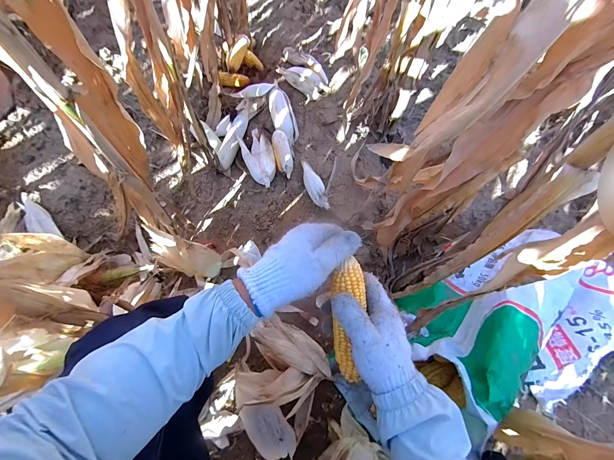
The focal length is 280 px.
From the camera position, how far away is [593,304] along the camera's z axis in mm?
683

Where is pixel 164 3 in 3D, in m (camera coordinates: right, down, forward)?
(-0.450, -0.715, 0.895)

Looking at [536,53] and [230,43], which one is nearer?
[536,53]

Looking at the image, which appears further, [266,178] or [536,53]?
[266,178]

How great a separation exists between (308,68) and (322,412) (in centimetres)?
114.8

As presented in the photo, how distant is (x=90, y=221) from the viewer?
86.8 centimetres

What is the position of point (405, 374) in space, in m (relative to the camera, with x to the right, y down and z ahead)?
(0.108, 0.157, 0.310)

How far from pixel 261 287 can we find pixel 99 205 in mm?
837

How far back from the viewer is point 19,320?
2.039 feet

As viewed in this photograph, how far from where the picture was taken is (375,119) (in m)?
1.003

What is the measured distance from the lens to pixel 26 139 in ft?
3.017

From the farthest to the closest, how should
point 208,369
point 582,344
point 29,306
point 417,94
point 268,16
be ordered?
point 268,16 → point 417,94 → point 582,344 → point 29,306 → point 208,369

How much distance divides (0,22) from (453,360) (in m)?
0.783

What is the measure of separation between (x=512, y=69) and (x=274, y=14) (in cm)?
142.2

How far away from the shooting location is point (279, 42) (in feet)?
4.501

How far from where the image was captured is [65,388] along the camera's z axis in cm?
24.0

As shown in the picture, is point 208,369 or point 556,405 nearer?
point 208,369

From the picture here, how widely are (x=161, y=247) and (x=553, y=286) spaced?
918mm

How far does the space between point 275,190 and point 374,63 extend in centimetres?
49.3

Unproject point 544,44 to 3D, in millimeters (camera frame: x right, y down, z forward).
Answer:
(261, -204, 313)

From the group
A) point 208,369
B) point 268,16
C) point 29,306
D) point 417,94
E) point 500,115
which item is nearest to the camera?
point 208,369

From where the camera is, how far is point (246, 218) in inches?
36.58

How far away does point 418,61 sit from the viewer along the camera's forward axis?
860 millimetres
